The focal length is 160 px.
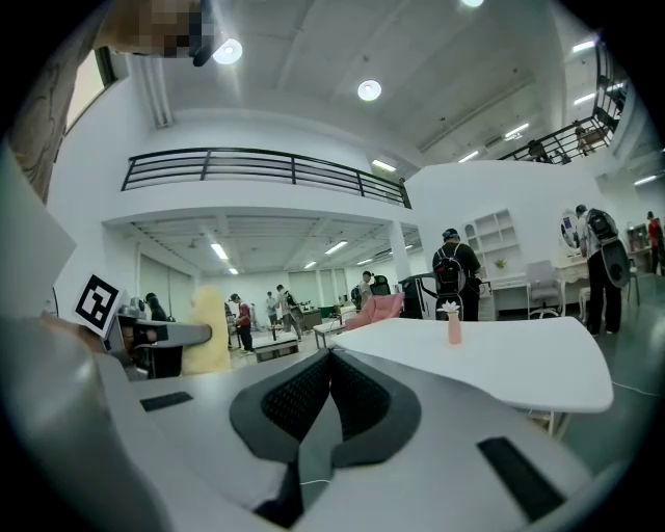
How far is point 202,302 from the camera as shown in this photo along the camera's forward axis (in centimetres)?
21.1

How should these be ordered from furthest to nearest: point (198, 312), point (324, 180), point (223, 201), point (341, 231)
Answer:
point (341, 231) > point (324, 180) > point (223, 201) > point (198, 312)

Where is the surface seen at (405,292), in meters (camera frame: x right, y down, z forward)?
(1.310, 0.413, 2.669)

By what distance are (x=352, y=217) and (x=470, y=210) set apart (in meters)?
2.429

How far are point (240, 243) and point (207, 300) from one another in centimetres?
425.2

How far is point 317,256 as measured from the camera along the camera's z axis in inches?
214.20

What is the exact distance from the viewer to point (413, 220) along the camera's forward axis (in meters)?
3.701

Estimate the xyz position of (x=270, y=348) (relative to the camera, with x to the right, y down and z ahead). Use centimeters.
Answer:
(-82.2, 104.5, 187.2)

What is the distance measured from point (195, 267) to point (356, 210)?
20.546 feet

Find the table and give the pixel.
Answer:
(500,357)

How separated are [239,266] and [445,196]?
6.669m

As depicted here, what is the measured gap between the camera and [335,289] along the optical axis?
6031 mm

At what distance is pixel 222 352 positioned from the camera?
19.0 cm

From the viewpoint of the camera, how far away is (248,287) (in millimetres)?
5701

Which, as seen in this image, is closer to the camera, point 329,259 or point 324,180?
point 324,180

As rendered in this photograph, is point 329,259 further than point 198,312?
Yes

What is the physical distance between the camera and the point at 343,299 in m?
5.936

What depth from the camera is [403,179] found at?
415.6 cm
